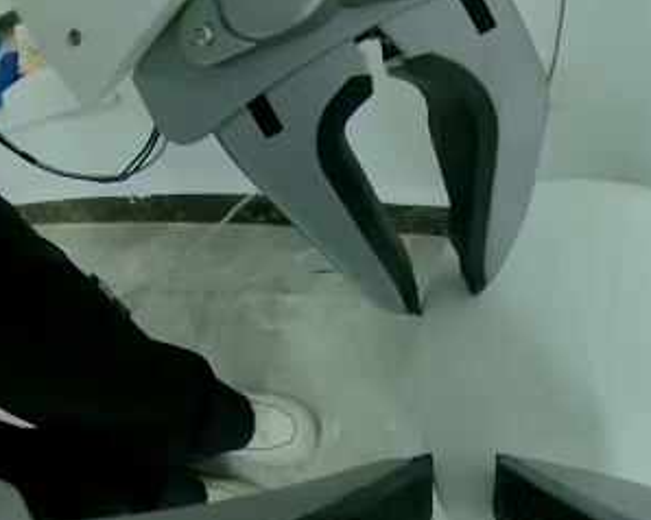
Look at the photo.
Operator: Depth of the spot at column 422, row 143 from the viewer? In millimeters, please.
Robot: About 598 mm
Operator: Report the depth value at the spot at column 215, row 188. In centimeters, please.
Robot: About 77.6 cm
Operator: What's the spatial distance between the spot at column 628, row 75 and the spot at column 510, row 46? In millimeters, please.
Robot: About 590 mm
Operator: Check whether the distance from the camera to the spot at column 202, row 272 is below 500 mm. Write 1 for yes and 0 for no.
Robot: 0
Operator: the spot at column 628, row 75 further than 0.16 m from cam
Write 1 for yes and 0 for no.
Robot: 1
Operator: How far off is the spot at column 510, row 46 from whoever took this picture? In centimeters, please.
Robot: About 7.8 cm
